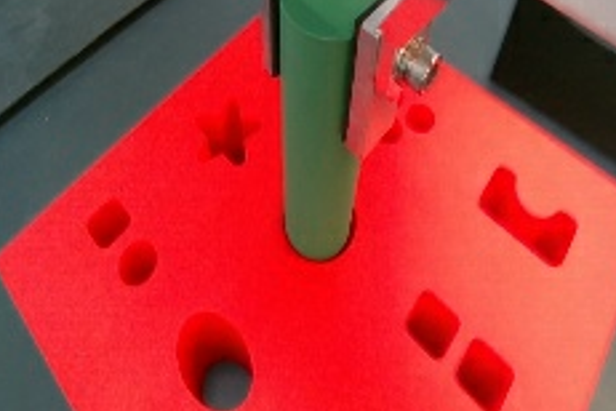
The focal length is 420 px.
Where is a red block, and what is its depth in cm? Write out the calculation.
Position in the image: (452, 356)
Edge pixels: (26, 229), (604, 358)
Apparent size = √((604 − 26)² + (358 − 229)²) = 592 px
True size ≈ 26.3 cm
Depth = focal length × true size / apparent size = 420 × 26.3 / 592 = 18.7 cm
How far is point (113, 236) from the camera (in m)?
0.22
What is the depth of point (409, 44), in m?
0.12
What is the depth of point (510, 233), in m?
0.22
